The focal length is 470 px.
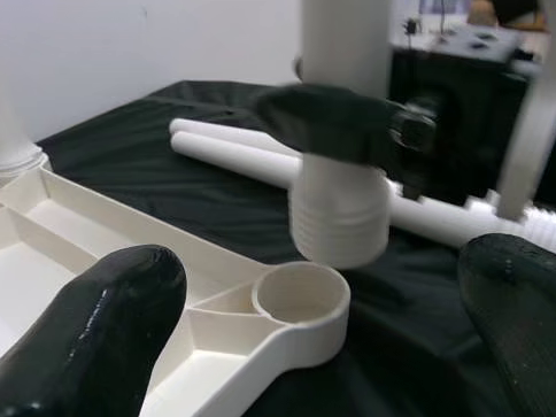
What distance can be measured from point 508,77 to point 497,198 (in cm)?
3.9

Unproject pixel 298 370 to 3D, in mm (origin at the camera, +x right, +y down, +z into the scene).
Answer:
(10, 83, 236)

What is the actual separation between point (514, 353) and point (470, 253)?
0.074ft

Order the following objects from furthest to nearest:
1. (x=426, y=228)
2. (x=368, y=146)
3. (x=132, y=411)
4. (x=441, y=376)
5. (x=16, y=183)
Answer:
(x=16, y=183) → (x=426, y=228) → (x=441, y=376) → (x=368, y=146) → (x=132, y=411)

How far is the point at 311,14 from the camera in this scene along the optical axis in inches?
6.99

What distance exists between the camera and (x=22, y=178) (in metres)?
0.433

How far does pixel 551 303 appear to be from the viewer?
0.072 m

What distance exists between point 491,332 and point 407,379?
0.517 feet

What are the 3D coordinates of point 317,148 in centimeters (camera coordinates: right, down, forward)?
(1.6, -2.4, 18.9)

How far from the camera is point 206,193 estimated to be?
0.431 meters

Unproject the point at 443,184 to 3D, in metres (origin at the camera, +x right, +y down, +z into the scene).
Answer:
(0.060, -0.009, 0.170)

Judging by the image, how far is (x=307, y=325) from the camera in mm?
223

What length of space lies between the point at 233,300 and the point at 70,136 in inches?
18.66

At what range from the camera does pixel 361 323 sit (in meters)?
0.260

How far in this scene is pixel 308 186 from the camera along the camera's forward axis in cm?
21.6

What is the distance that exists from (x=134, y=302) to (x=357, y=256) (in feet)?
0.546

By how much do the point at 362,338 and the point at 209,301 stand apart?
0.279ft

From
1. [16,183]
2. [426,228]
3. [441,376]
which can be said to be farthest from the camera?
[16,183]

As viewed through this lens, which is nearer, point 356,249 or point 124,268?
point 124,268

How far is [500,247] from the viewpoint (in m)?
0.088

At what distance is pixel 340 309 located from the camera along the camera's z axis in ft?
0.750

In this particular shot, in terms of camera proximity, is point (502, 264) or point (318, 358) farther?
point (318, 358)

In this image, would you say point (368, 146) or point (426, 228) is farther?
point (426, 228)
